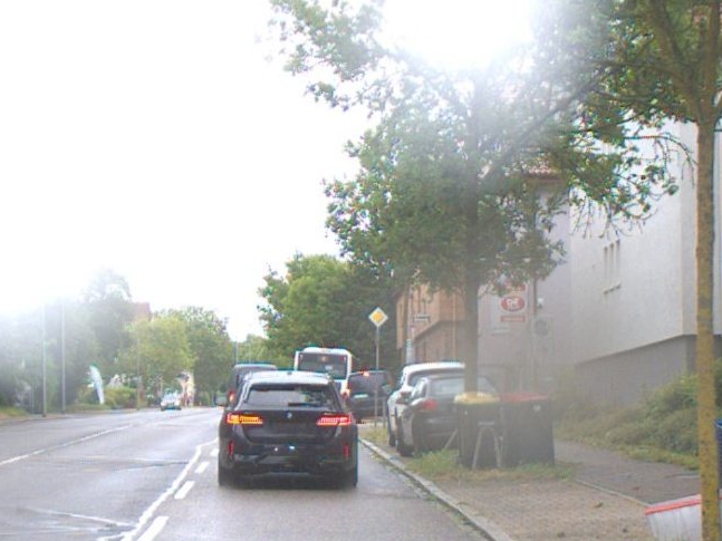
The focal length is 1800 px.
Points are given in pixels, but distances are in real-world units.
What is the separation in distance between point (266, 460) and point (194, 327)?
1.86m

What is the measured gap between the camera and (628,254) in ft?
131

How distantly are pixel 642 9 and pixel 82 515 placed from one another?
30.1 feet

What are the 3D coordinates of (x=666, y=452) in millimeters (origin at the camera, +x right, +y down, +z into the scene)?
(4959, 2827, 29325)

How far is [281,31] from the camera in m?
30.2

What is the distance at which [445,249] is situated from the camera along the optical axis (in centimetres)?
2803

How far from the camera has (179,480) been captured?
2520 centimetres

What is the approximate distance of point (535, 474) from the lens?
2539 centimetres

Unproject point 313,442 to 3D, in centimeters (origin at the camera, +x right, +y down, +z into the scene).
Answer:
(-62, 212, 2321)

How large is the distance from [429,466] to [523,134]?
579 cm

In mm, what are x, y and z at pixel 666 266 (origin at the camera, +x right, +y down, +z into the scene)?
(6161, -86, 36518)

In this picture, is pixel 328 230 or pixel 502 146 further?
pixel 328 230

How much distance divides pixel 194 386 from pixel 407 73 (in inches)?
285

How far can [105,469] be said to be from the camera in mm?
27966

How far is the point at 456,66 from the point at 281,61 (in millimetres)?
4202

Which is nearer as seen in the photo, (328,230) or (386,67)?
(386,67)

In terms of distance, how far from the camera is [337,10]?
3099cm

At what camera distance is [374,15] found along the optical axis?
2961 centimetres

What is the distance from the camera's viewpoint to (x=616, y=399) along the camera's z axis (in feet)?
136

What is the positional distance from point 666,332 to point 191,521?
19536mm
